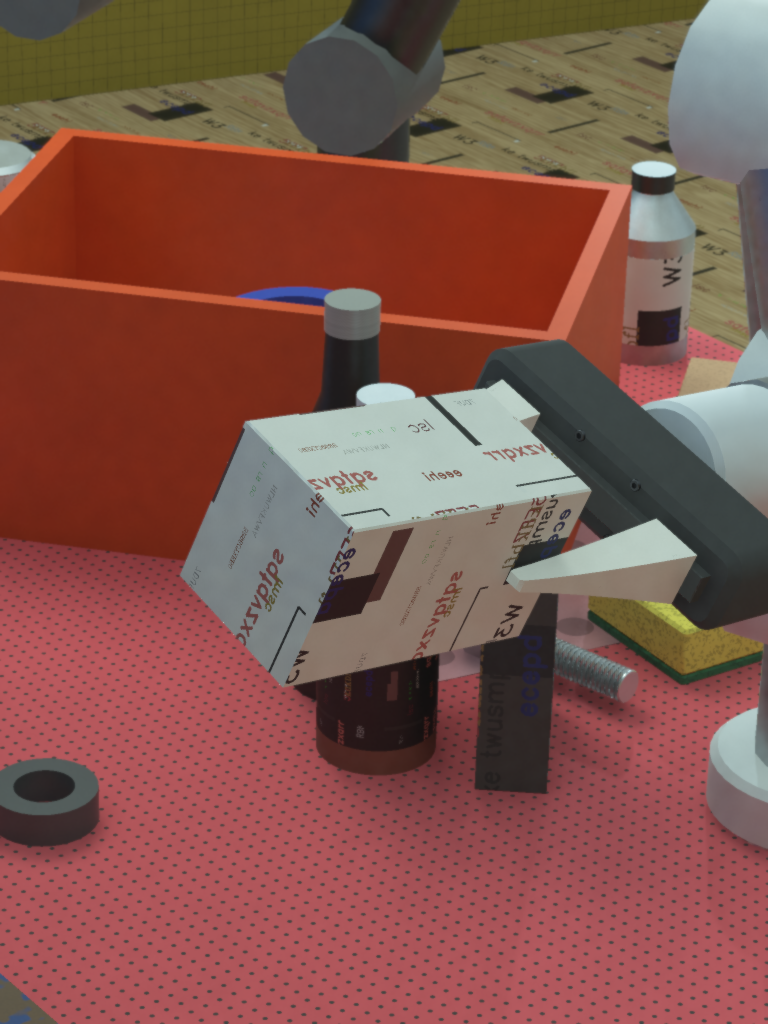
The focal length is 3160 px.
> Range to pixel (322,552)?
1.14 m
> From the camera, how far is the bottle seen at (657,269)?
2.15 m
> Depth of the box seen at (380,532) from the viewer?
1.14 m
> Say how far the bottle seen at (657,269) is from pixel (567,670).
0.47 m
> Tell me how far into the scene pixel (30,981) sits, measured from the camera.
1.51 m
